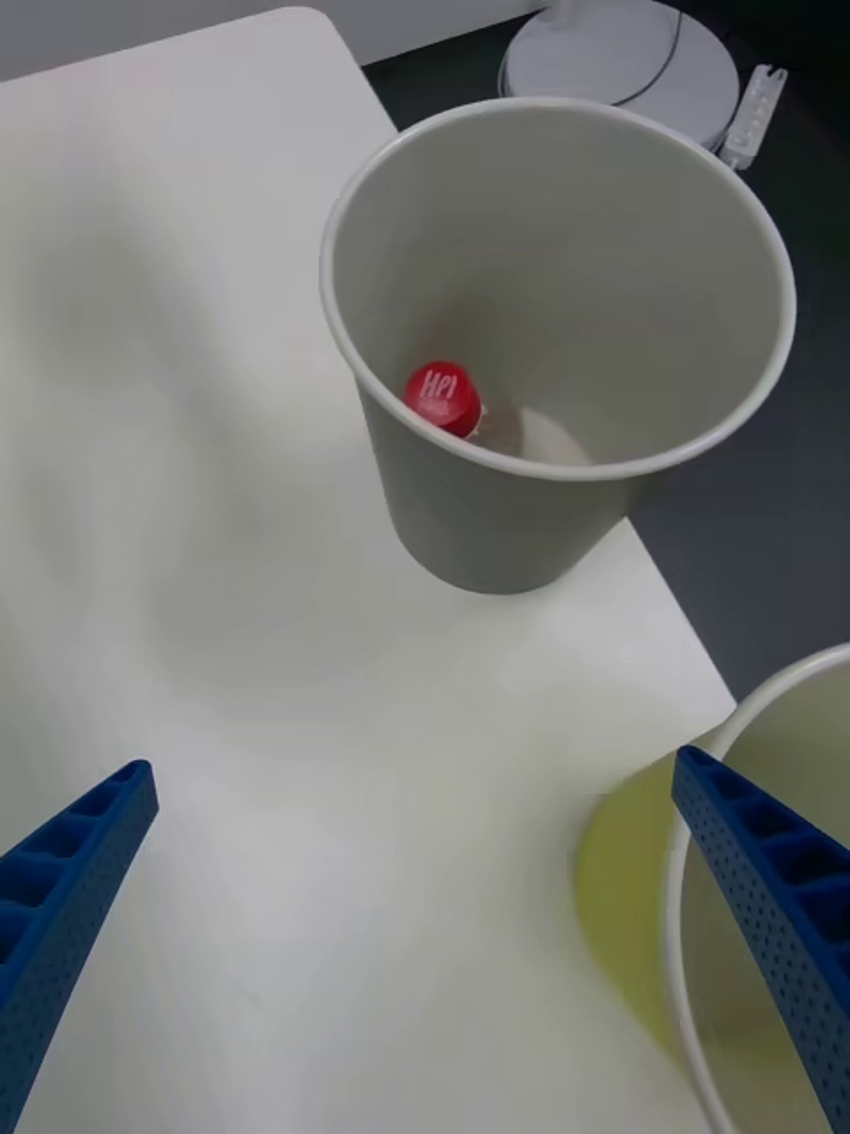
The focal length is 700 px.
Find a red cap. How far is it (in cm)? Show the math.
Location: (447, 396)
Edge pixels: (411, 375), (481, 413)
Apparent span = √((481 - 411)² + (413 - 375)²) = 80 px
Physical span ≈ 3.6 cm
Distance = focal length · physical span / apparent span = 700 · 3.6 / 80 = 31.5 cm
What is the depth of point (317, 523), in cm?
51.0
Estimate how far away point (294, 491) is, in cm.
51.9
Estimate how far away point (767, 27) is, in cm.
184.2
